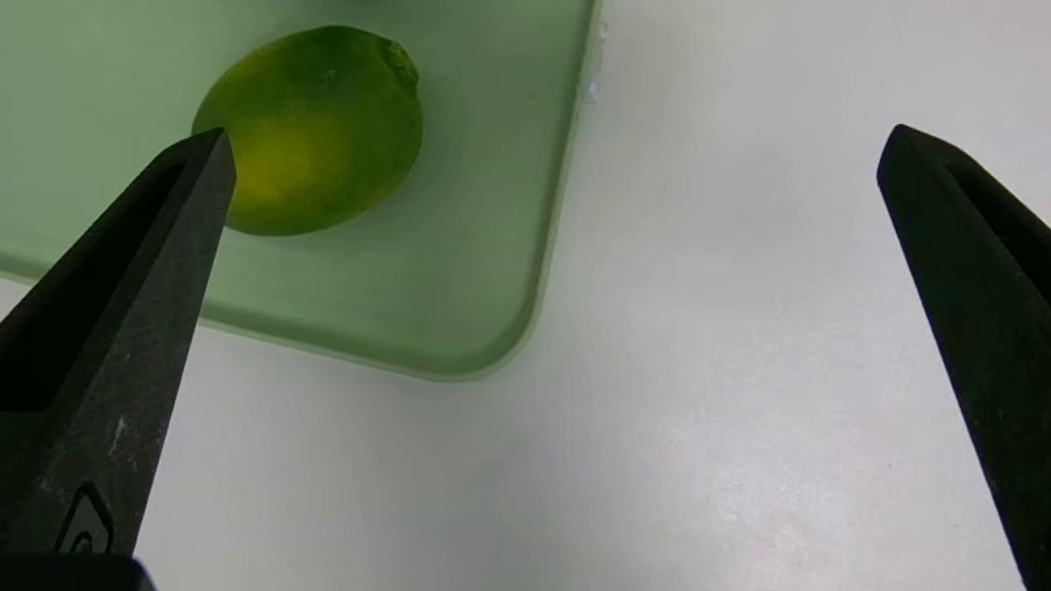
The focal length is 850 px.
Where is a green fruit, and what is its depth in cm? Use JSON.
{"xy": [313, 105], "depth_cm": 26.7}
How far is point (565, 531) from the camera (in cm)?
30.9
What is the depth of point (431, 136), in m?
0.323
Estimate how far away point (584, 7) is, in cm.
31.8
